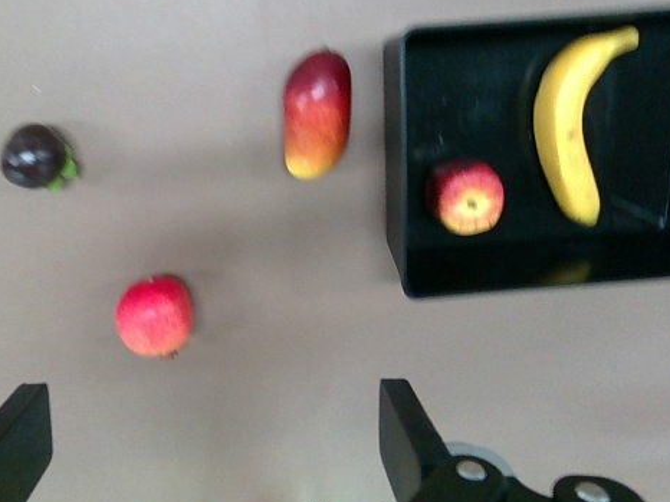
Is the apple at (465, 190) further left than the gripper is? No.
What is the forward (approach-axis) distance from the jaw tips to the apple at (465, 190), in centimeters? 35.2
What vertical correction in the tool frame aligns the tool tip with the apple at (465, 190), in centimeters? Positive means down. -2.5
